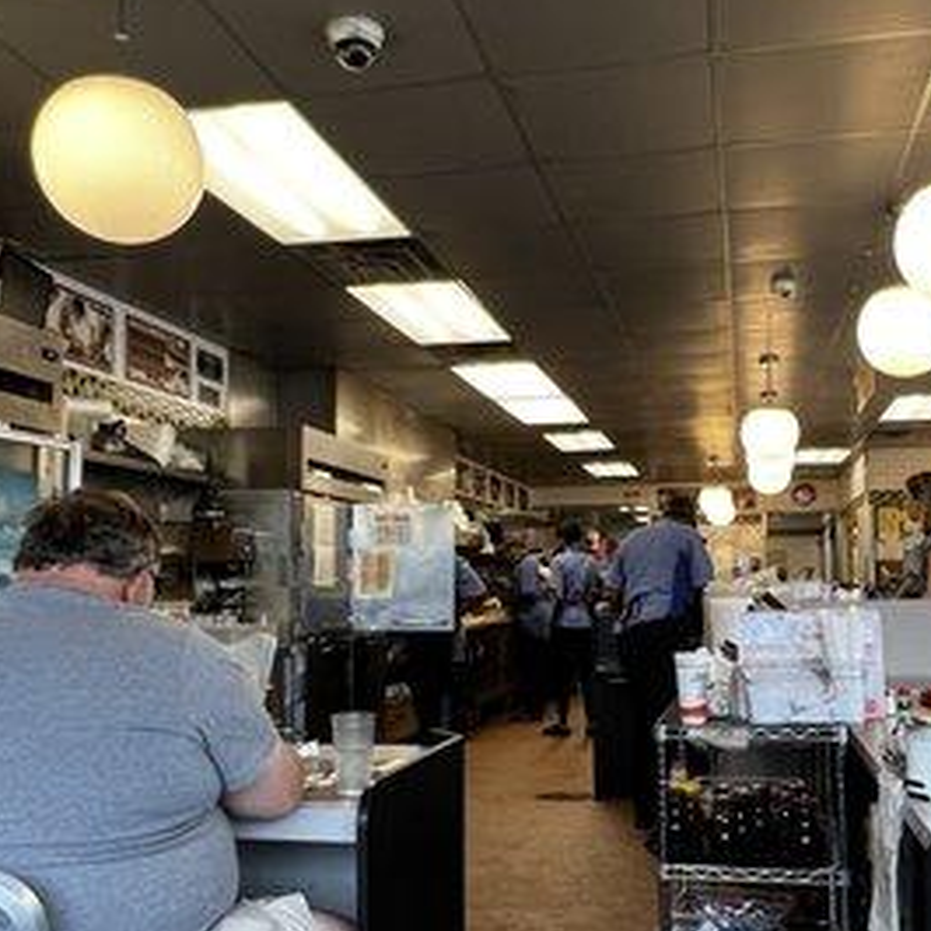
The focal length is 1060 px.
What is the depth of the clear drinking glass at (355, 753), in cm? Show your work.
Edges: (353, 710), (353, 795)
Real span ≈ 17.2 cm
Span in the image = 795 - 710 = 85 px
Distance from the camera = focal length × real span / span in the image = 1060 × 17.2 / 85 = 214.5 cm
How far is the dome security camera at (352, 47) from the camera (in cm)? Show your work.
Edges: (325, 40), (387, 40)
Real span ≈ 17.2 cm
Span in the image = 387 - 325 = 62 px
Distance from the camera = focal length × real span / span in the image = 1060 × 17.2 / 62 = 294.1 cm
